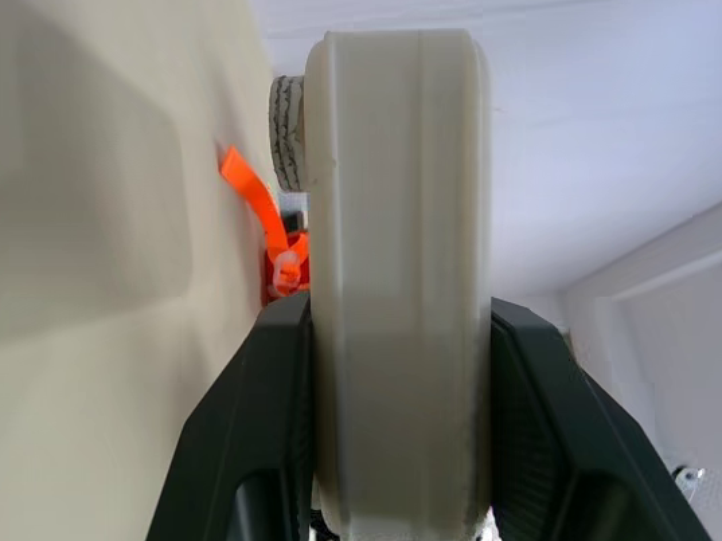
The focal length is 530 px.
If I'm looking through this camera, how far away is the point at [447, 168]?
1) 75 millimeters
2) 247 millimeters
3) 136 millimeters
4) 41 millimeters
1
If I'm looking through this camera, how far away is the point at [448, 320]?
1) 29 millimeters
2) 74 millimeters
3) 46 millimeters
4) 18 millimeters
2
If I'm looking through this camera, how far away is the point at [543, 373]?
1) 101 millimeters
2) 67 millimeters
2
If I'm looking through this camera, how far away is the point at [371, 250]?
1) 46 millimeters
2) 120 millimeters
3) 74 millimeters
3
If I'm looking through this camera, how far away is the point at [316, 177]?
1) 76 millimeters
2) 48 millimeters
1
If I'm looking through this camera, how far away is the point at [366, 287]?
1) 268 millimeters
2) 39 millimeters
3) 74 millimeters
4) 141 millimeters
3
